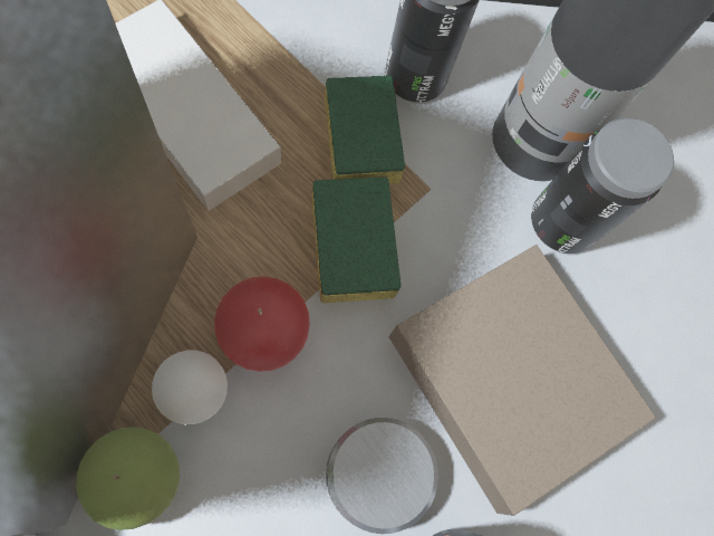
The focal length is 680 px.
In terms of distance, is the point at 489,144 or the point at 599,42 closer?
the point at 599,42

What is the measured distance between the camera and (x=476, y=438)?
51.6 cm

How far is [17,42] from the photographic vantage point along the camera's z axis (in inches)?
9.81

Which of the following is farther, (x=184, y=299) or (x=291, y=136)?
(x=291, y=136)

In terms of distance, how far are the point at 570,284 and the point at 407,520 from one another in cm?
25.6

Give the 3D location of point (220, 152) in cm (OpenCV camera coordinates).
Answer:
(-11.7, -9.9, 58.0)

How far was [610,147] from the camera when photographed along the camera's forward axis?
0.496 m

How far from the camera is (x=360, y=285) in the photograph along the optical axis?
558 millimetres

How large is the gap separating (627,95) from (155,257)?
14.48 inches

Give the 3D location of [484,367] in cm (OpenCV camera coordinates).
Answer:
(10.0, 7.8, 53.3)

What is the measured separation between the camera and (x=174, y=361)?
509 millimetres

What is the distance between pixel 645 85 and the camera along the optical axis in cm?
49.8

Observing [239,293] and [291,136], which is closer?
[239,293]

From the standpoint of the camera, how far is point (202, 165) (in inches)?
22.63

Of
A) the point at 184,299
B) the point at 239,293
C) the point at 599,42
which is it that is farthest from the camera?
the point at 184,299

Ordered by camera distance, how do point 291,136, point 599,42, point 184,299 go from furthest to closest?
point 291,136 > point 184,299 > point 599,42

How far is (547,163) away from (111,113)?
0.394 m

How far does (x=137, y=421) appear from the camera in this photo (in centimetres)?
54.1

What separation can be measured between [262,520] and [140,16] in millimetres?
450

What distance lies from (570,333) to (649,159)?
148 millimetres

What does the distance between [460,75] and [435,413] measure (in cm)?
32.9

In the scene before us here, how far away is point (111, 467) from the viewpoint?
1.533 feet

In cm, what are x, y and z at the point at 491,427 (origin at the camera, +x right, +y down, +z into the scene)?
(10.3, 12.2, 51.9)
